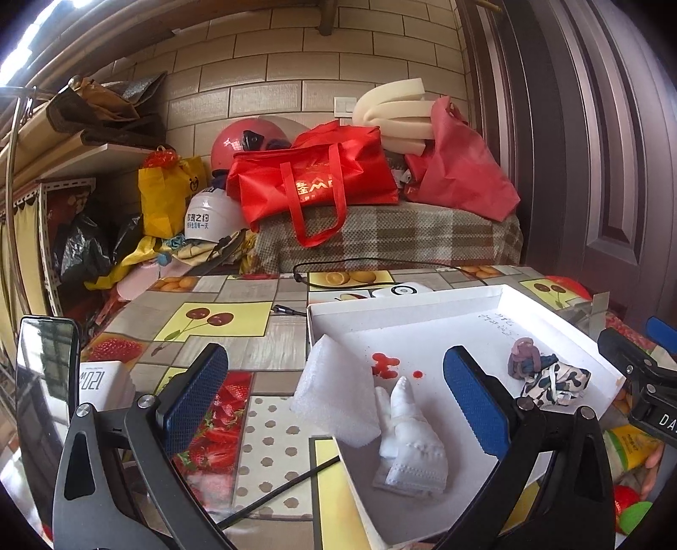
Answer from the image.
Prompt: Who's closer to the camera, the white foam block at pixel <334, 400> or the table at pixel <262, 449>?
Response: The white foam block.

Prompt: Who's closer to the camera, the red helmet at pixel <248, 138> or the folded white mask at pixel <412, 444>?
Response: The folded white mask.

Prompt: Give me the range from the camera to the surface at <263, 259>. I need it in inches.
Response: Approximately 24.5 in.

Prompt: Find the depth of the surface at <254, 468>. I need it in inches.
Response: Approximately 5.6 in.

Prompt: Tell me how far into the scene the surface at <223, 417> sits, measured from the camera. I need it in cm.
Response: Approximately 18.5 cm.

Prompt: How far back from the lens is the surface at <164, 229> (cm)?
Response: Approximately 64.9 cm.

